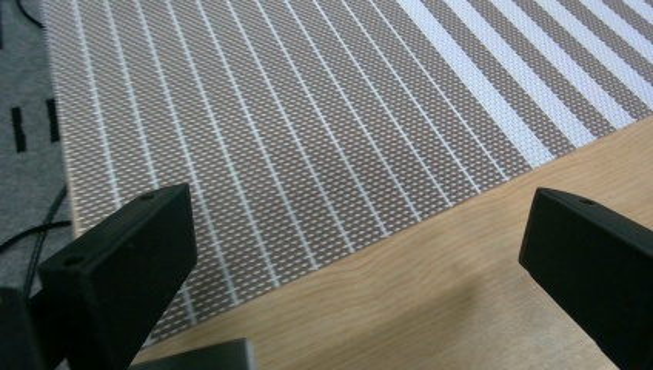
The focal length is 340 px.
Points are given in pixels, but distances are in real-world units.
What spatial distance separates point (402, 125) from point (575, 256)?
0.073 metres

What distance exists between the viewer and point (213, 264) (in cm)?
10.3

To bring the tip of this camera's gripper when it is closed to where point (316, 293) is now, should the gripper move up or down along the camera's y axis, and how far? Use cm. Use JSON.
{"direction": "down", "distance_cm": 2.5}

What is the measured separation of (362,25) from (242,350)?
140mm

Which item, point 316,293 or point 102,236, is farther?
point 316,293

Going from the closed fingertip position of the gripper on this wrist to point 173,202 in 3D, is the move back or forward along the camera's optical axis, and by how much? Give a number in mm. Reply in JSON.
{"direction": "back", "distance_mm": 37}

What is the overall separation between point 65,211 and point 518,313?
0.914 m

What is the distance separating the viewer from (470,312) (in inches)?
3.98

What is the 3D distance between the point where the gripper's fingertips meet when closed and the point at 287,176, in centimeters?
2.6

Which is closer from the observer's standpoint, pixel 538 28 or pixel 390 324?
pixel 390 324

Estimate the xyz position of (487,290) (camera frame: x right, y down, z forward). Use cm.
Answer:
(5.0, 3.3, 10.4)

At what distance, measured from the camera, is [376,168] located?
12.1 centimetres

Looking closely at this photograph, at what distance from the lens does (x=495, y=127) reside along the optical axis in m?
0.132

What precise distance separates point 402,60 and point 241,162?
8.3 centimetres

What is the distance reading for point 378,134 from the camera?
0.418ft

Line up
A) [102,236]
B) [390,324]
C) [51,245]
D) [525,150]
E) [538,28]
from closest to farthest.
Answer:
[102,236]
[390,324]
[525,150]
[538,28]
[51,245]

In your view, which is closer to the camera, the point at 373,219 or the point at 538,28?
the point at 373,219

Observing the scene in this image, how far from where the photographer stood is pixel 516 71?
146 mm

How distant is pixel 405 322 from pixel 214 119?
0.319ft

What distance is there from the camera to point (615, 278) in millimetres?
64

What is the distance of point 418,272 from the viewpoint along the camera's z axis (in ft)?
0.346

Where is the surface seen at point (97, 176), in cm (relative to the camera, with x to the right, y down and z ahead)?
(-7.9, -0.3, 11.4)

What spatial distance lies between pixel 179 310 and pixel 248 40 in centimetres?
11.1

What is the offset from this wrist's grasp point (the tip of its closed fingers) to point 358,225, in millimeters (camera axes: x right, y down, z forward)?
(1, 6, -2)

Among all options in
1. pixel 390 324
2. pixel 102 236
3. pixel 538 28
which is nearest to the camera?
pixel 102 236

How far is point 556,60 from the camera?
151 millimetres

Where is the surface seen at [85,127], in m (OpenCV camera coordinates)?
(-0.089, -0.021, 0.122)
